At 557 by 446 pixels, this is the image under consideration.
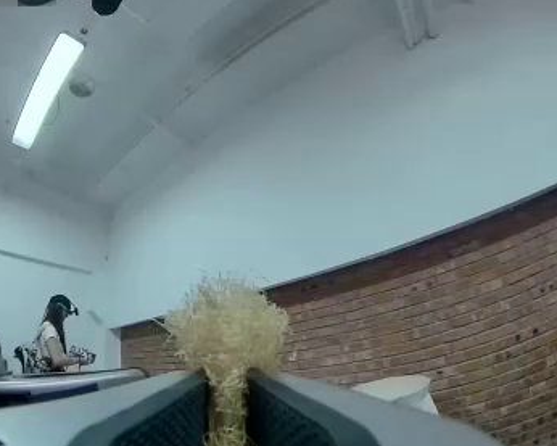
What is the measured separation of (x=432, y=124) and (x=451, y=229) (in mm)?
696

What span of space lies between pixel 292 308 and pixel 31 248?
2937 mm

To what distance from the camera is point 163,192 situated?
101.57 inches

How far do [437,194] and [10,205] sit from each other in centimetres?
406.9

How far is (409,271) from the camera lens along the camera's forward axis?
138.2 centimetres

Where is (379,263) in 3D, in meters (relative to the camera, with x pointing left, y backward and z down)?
(-0.623, -1.477, 0.236)

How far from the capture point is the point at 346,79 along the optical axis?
192.5 centimetres

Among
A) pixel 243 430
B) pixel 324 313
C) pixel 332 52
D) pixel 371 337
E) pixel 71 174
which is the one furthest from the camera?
pixel 71 174

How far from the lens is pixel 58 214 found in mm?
2343

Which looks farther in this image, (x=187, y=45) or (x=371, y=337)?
(x=187, y=45)

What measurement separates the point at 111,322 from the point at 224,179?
7.062 feet

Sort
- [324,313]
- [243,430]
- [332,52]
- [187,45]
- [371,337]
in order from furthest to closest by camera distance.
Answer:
[332,52]
[187,45]
[324,313]
[371,337]
[243,430]

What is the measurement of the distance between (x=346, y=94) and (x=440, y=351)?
1.870 m

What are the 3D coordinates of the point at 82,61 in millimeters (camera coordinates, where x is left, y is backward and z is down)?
(1599, -1507, -1485)

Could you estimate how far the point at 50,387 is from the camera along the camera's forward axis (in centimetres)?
7.1

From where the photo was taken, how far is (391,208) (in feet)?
4.728

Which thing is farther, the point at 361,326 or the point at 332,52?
the point at 332,52

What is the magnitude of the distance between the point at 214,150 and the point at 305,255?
1474 millimetres

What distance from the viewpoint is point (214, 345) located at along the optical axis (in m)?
0.090

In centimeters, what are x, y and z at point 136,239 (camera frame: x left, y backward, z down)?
(167.6, -254.8, 16.7)

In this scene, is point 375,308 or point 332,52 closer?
point 375,308

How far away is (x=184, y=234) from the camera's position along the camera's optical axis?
2.171 metres

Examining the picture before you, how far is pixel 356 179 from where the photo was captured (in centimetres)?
160.5
